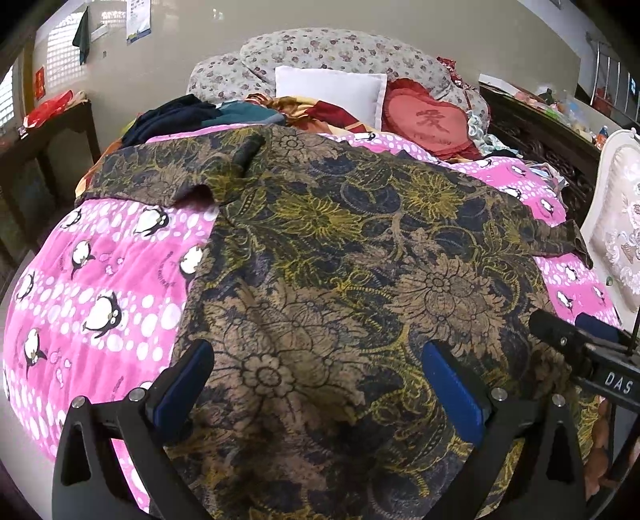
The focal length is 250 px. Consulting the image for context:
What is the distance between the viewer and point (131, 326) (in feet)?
0.528

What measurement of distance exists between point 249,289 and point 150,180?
261mm

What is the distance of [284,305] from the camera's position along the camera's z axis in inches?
7.30

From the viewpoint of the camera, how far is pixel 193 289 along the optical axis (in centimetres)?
18.0

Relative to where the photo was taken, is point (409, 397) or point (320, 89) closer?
point (409, 397)

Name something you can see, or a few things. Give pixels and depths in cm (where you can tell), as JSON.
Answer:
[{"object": "dark cabinet", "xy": [532, 132]}, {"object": "pink penguin bedspread", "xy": [100, 288]}, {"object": "white pillow", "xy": [332, 92], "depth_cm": 67.0}, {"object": "dark wooden table", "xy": [40, 132]}, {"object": "white padded chair", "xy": [620, 224]}, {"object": "red heart cushion", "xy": [428, 120], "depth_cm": 69.4}]

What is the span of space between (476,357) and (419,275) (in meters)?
0.103

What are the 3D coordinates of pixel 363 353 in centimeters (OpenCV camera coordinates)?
(3.5, 6.6, 18.2)

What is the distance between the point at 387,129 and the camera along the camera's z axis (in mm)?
760

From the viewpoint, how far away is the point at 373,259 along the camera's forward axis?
24.8 cm

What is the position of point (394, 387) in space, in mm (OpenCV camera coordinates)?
(57, 89, 164)

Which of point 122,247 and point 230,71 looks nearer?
point 122,247

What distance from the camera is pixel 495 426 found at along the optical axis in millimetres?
47

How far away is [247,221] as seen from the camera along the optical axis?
23.2 cm

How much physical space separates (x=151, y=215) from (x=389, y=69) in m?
0.957

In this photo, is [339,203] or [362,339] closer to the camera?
[362,339]

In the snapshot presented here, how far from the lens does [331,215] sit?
0.279 meters

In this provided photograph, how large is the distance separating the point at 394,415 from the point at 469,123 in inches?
38.45
